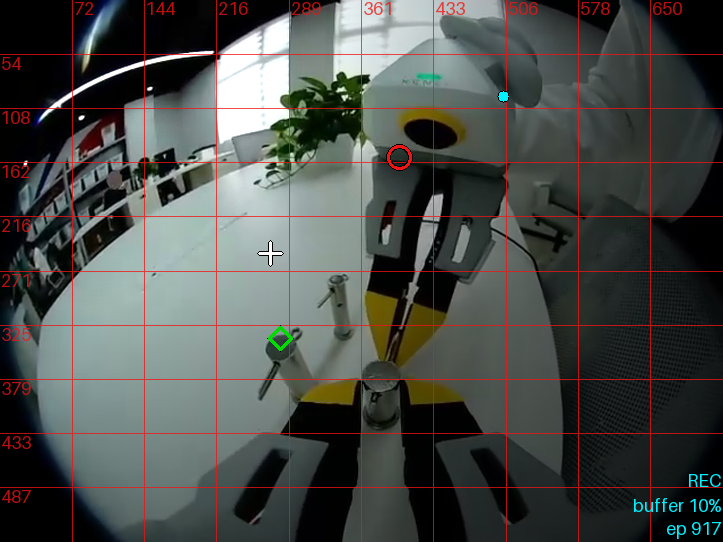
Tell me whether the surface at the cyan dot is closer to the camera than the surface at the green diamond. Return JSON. {"value": true}
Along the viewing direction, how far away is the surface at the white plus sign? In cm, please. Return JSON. {"value_cm": 32.8}
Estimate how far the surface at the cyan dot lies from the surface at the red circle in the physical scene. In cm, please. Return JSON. {"value_cm": 6.7}
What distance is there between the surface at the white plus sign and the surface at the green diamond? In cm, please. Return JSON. {"value_cm": 23.0}
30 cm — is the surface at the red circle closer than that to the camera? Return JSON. {"value": true}
